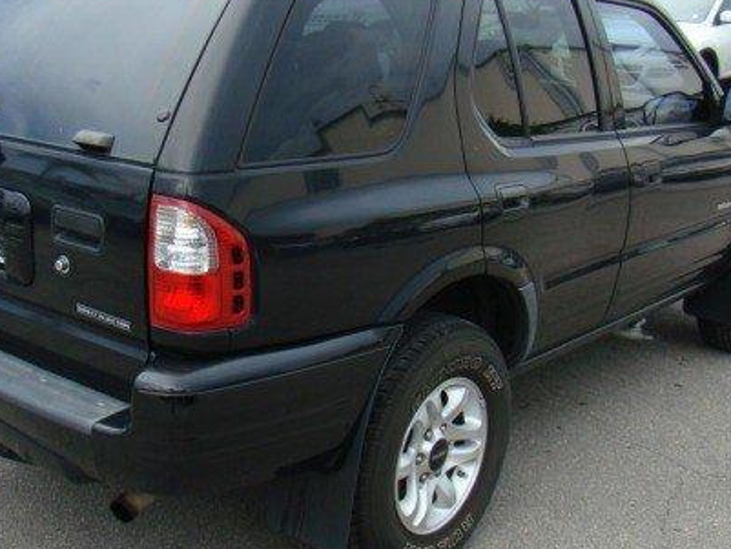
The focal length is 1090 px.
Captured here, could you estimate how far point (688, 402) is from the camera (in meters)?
4.91

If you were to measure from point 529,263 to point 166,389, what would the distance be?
148 centimetres

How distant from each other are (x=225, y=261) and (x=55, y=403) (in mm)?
611

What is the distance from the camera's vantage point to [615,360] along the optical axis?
5415 millimetres

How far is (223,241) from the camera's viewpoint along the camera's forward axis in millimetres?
2637

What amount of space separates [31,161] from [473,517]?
177cm

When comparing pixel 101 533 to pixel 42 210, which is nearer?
pixel 42 210

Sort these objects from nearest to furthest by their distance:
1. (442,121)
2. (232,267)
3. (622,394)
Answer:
(232,267), (442,121), (622,394)

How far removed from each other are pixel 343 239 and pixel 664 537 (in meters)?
1.65

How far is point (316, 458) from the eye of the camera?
3024 millimetres

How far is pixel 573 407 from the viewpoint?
15.6ft

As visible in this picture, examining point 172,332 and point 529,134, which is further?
point 529,134

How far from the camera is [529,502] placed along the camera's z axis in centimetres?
390

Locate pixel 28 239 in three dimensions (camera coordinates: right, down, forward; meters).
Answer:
(-0.92, -0.09, 2.92)

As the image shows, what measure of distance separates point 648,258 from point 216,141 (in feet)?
7.76

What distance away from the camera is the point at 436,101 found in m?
3.25

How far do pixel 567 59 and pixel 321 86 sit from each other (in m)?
1.38

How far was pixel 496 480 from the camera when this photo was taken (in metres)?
3.65

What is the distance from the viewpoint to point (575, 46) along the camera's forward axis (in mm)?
4013

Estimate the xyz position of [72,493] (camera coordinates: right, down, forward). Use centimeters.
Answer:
(-102, 76, 375)

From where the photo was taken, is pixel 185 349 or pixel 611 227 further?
pixel 611 227

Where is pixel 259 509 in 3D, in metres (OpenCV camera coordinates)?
(-0.33, 0.73, 3.38)

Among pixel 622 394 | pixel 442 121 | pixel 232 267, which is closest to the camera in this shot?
pixel 232 267
